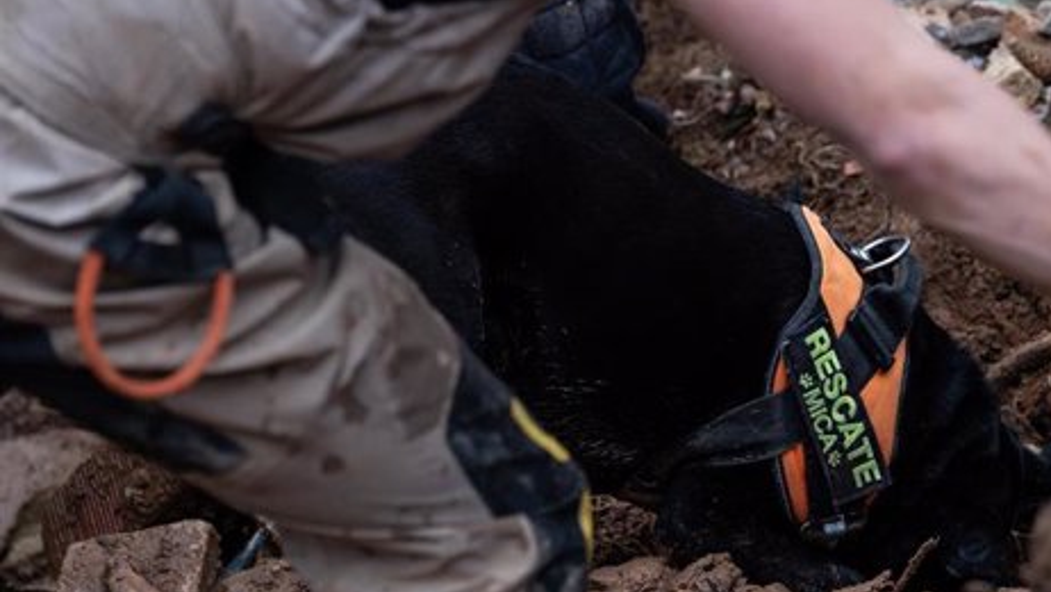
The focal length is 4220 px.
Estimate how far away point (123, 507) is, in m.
9.70
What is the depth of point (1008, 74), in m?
10.67
